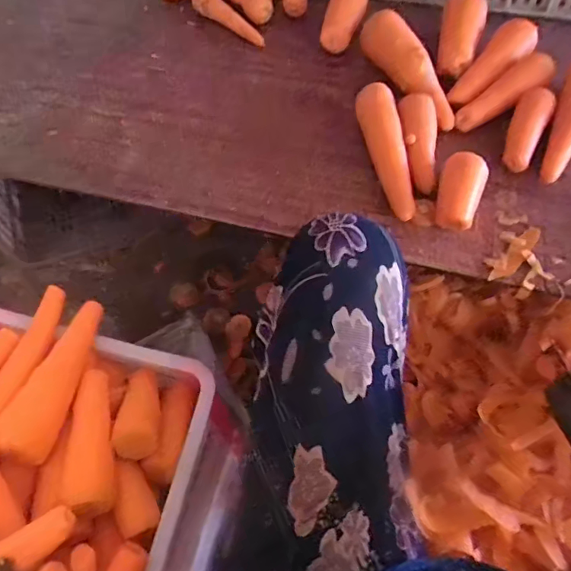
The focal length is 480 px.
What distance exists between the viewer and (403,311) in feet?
1.376

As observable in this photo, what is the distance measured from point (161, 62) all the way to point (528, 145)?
526 mm

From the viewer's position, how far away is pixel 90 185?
61.9 cm

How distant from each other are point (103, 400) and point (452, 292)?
422 mm

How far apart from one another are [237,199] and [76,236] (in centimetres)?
60.2

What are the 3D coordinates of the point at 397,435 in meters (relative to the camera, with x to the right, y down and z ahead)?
(0.096, 0.128, 0.411)

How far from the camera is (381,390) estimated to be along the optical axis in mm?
399

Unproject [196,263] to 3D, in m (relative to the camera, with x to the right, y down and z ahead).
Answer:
(-0.173, -0.043, 0.935)

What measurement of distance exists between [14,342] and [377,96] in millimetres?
517

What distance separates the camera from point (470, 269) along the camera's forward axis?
1.691ft

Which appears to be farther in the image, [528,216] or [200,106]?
[200,106]

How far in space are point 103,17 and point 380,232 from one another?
66.5 centimetres

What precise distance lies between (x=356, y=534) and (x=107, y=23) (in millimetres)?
825

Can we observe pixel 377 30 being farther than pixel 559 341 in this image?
Yes

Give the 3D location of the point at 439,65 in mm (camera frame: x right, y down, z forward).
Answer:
(212, -303, 662)

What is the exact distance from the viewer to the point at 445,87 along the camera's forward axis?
643 millimetres

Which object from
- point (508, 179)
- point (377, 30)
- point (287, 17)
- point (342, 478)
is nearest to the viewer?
point (342, 478)

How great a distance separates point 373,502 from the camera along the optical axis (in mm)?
378

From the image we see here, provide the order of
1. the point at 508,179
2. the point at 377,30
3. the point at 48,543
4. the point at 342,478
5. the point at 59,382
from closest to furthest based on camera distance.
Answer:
the point at 342,478 → the point at 48,543 → the point at 59,382 → the point at 508,179 → the point at 377,30

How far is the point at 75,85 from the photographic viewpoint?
697mm

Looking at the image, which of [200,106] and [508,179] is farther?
[200,106]

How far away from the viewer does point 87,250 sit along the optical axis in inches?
40.87

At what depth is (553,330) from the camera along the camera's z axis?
536 mm
